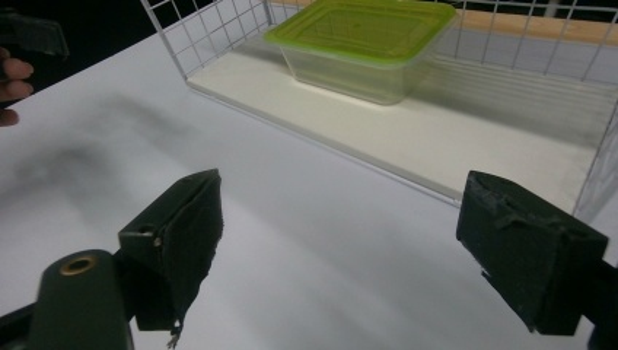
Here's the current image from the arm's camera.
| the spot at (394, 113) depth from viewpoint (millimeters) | 274 |
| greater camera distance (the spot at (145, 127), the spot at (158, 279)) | spot at (145, 127) |
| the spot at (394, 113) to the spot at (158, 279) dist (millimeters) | 245 |
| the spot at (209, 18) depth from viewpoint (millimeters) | 551 |
